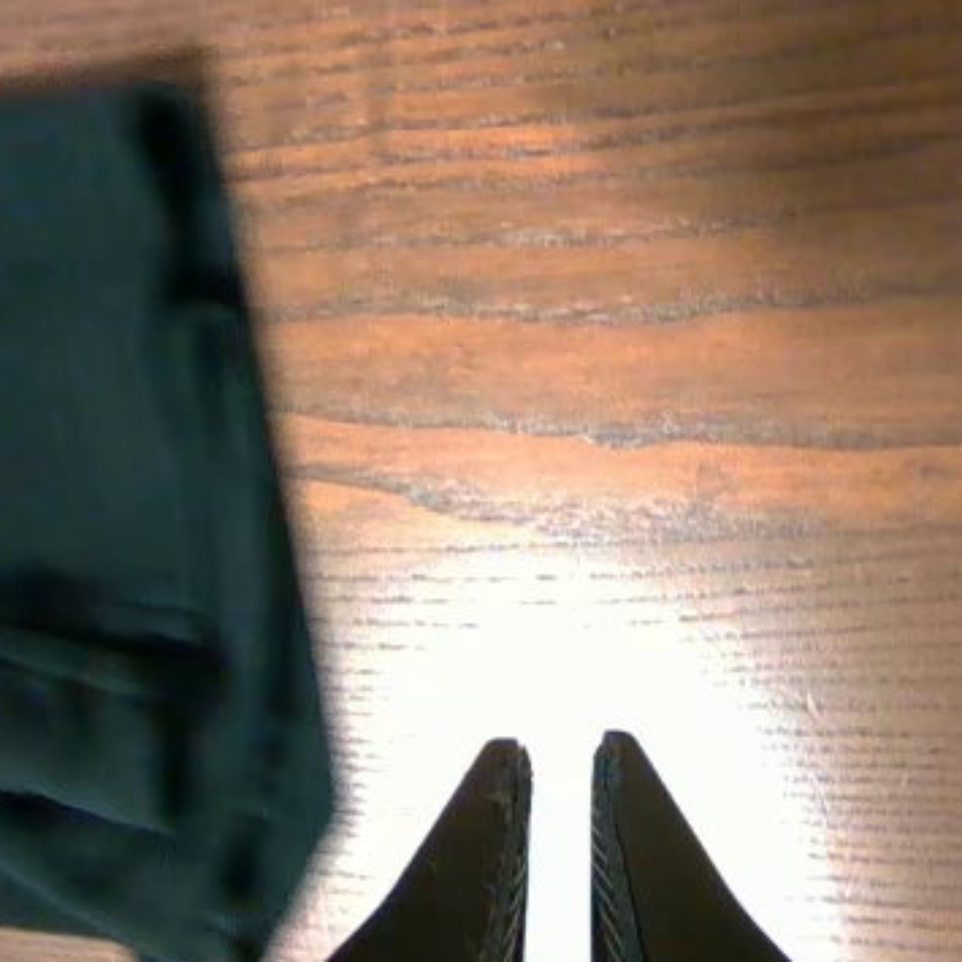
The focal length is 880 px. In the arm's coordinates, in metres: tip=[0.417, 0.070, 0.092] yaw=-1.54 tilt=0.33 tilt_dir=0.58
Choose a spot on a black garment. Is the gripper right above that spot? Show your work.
Black garment: pixel (14, 733)
Spot straight below the gripper: (641, 575)
Offset right in the picture ≈ -0.163 m
Offset up in the picture ≈ -0.051 m
Picture right, in the arm's axes = (cos(yaw), sin(yaw)) = (cos(-1.54), sin(-1.54)) = (0.031, -1.000)
Picture up, in the arm's axes = (-sin(yaw), cos(yaw)) = (1.000, 0.031)
Move = offset right * picture right + offset up * picture up = -0.163 * (0.031, -1.000) + (-0.051) * (1.000, 0.031) = (-0.056, 0.161) m
Target = tip + move = (0.417, 0.070) + (-0.056, 0.161) = (0.361, 0.231) m
Length of the move = sqrt((-0.056)^2 + 0.161^2) = 0.170 m
Lined up (within 0.02 m)? 0.170 >= 0.02, so no
